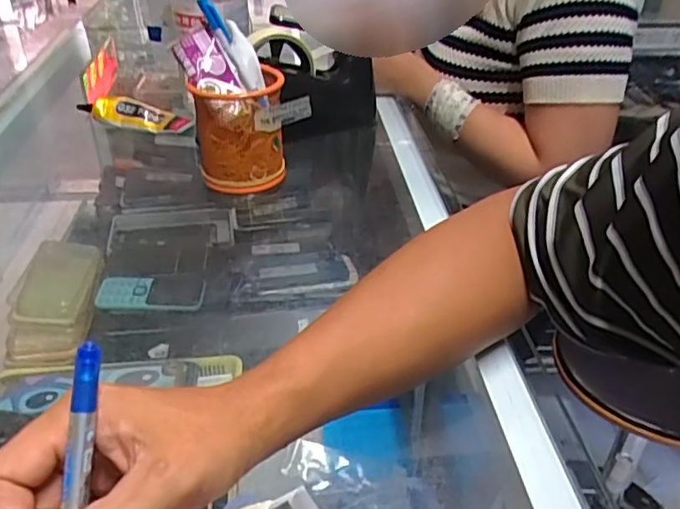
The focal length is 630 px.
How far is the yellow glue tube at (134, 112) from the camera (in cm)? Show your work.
Opposite edges: (76, 105), (192, 124)
True span ≈ 13.6 cm
Apparent span = sqrt((192 - 76)^2 + (124 - 105)^2) = 118 px
Depth = focal length * true span / apparent span = 630 * 13.6 / 118 = 72.6 cm
